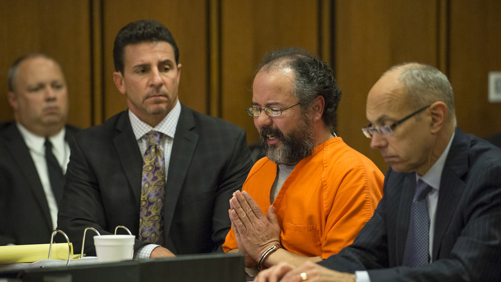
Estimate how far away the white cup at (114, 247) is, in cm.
683.2
